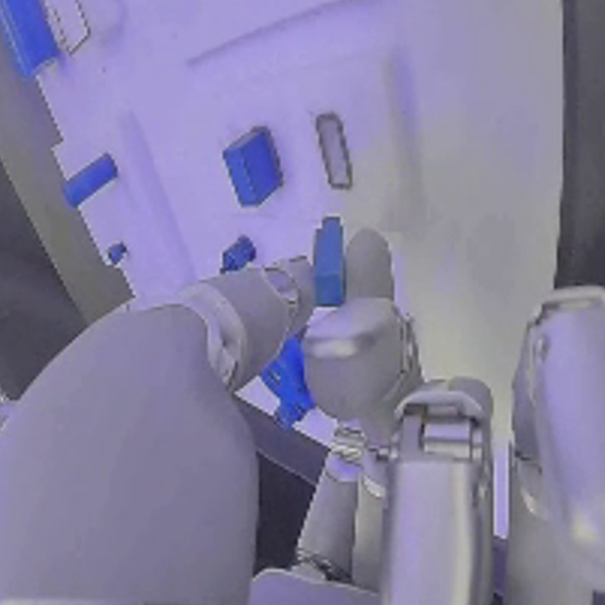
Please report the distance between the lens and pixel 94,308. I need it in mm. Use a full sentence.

The estimated depth of pixel 94,308 from the camera is 598 mm.

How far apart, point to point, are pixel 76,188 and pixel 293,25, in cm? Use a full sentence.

The segment joining pixel 76,188 and pixel 293,25 has a length of 18 cm.

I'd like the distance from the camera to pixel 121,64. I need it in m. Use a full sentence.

Pixel 121,64 sits 0.22 m from the camera.

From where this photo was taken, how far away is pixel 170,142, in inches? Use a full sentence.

Relative to the camera, pixel 170,142 sits at a depth of 9 in.

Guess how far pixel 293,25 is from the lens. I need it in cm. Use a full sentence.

The camera sees pixel 293,25 at a depth of 14 cm.

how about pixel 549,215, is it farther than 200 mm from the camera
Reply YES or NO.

NO.

